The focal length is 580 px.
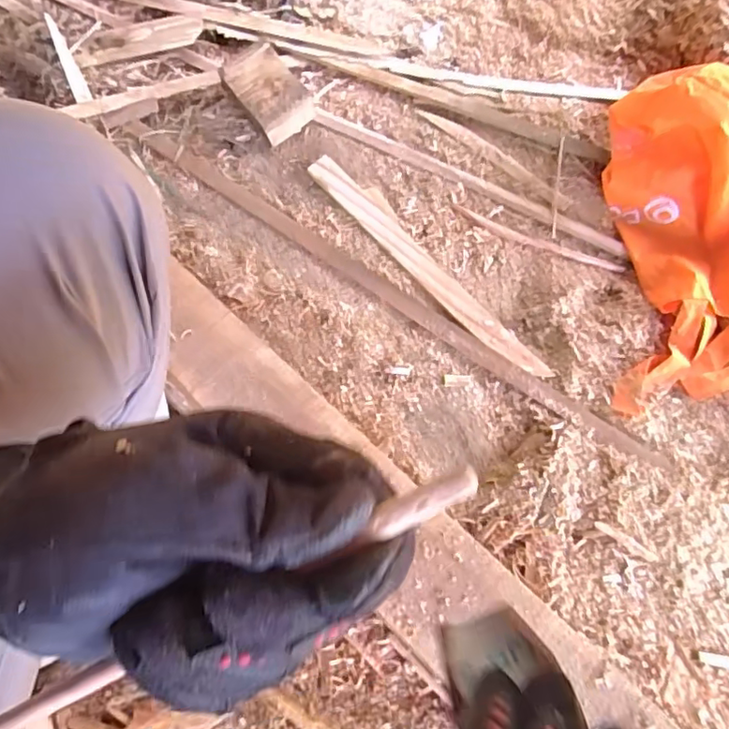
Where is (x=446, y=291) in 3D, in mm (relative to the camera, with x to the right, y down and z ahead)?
(107, -95, 758)

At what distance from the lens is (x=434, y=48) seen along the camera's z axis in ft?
2.939

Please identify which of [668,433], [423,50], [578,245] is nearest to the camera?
[668,433]

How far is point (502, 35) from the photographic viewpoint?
2.902 feet

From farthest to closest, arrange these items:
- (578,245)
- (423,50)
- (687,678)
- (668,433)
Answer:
(423,50) > (578,245) > (668,433) > (687,678)

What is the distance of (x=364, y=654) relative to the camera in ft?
1.963

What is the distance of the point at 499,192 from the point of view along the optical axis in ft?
2.676

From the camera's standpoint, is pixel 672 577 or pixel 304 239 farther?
pixel 304 239

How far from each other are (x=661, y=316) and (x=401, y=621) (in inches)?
19.54

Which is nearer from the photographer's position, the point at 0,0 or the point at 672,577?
the point at 672,577

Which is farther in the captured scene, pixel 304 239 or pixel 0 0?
pixel 0 0

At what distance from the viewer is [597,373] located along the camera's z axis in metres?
0.725

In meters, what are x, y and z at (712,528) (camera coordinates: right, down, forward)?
(0.400, 0.188, 0.668)

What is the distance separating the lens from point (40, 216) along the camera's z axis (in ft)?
0.928

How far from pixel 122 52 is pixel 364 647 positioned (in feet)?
2.901

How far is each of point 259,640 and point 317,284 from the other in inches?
24.39

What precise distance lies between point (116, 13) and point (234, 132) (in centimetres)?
27.8

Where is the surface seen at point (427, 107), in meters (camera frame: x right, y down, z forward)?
(0.093, -0.380, 0.858)

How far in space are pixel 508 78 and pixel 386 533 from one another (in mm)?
869

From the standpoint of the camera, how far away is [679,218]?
30.13 inches

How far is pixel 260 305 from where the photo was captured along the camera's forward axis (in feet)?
2.429

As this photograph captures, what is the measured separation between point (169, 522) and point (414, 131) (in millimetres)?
792

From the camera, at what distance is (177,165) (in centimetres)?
81.2
